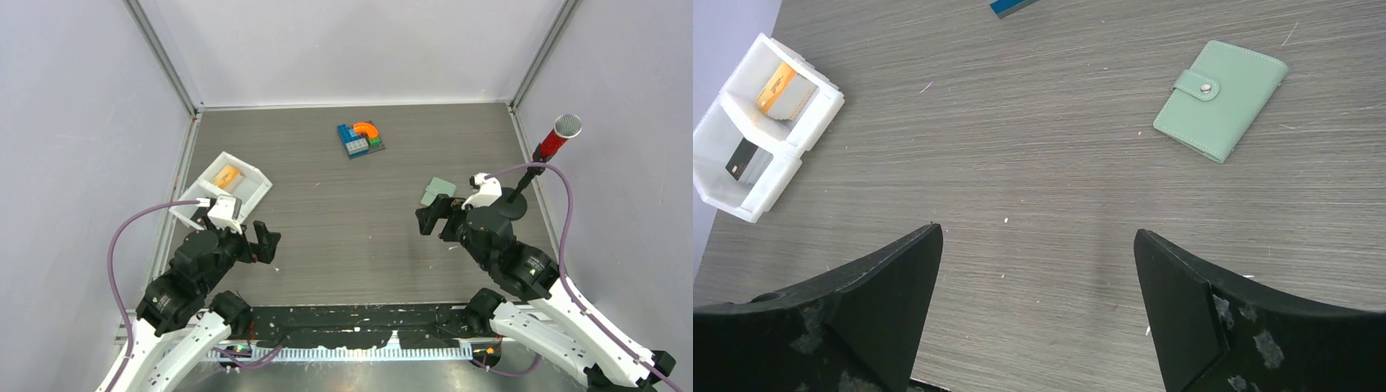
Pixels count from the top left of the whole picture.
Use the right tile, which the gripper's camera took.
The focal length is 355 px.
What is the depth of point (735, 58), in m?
0.680
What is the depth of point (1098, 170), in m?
0.375
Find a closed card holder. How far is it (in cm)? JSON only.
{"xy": [1220, 99], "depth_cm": 33.1}
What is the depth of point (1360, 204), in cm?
28.6
